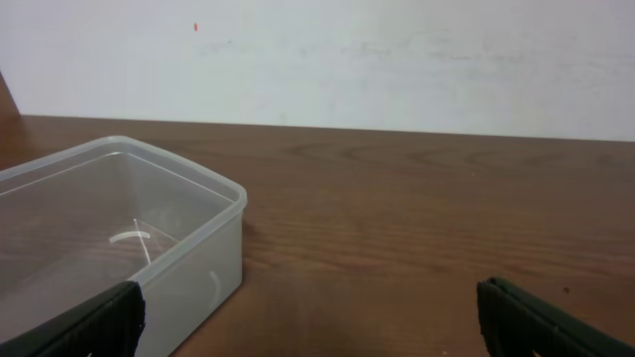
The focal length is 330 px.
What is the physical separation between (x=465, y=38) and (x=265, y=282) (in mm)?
488

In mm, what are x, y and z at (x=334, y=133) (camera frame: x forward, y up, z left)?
(596, 83, -30)

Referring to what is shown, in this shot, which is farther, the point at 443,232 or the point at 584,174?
the point at 584,174

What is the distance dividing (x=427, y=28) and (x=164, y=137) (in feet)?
1.535

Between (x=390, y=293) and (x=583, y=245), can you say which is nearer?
(x=390, y=293)

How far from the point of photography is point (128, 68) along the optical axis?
0.559 metres

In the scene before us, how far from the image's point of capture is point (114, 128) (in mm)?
575

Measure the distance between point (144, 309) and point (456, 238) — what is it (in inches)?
13.41

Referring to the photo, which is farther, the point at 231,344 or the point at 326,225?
the point at 326,225

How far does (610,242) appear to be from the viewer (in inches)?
14.58

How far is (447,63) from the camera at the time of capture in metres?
0.547

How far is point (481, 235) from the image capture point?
14.56 inches

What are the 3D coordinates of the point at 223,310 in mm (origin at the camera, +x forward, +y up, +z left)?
(274, -110, 79)

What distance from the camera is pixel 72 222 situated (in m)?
0.313

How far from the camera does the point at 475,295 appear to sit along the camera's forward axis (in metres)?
0.298

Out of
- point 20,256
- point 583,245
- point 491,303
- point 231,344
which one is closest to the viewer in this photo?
point 491,303

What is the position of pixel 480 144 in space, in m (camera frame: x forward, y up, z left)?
(0.586, 0.062, -0.296)

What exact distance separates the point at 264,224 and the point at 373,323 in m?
0.161

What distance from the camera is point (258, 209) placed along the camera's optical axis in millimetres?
394

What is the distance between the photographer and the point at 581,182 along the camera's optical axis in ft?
1.594

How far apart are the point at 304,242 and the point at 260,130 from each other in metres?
0.307

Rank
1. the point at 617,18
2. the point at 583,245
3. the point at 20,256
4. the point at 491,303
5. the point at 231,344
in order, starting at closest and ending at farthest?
the point at 491,303
the point at 231,344
the point at 20,256
the point at 583,245
the point at 617,18

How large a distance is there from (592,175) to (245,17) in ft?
1.975
